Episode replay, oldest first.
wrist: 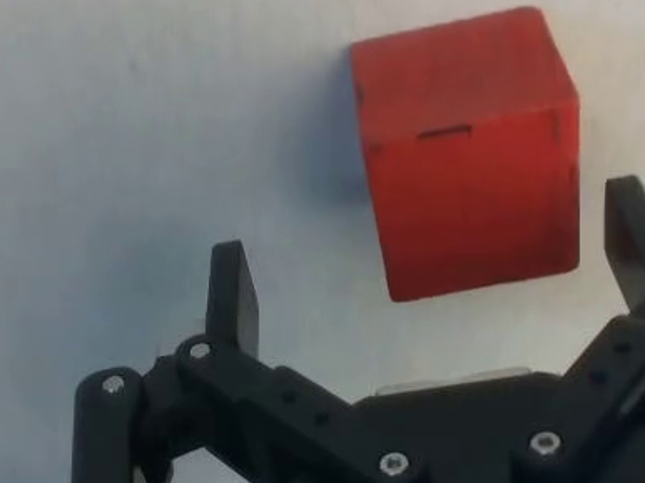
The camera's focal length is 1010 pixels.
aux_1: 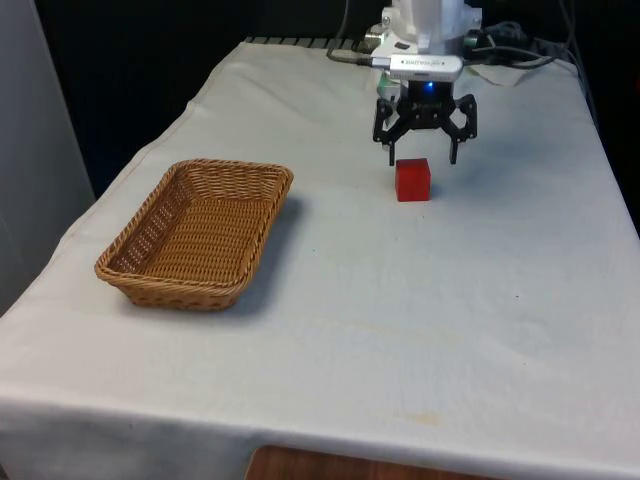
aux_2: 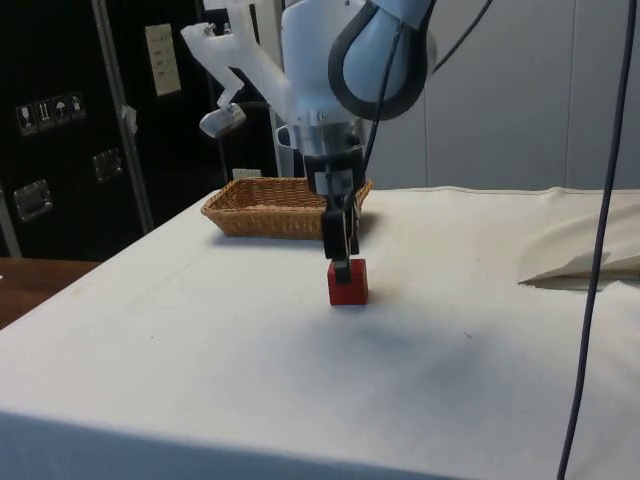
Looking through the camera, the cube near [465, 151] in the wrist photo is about 9.2 inches away.
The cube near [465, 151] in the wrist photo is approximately 1.9 inches in width.
